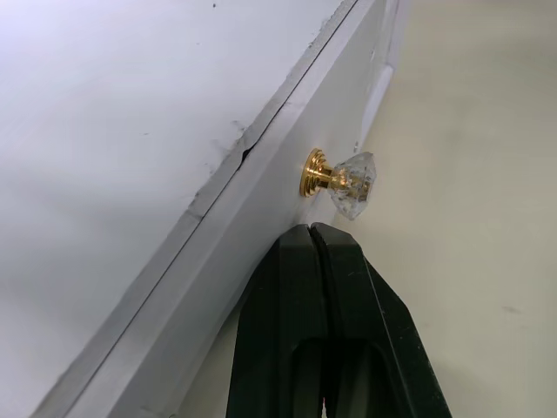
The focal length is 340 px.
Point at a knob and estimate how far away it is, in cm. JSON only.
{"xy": [349, 182], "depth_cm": 8.9}
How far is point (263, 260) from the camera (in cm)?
8.2
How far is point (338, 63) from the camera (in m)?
0.087
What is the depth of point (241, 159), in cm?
6.7
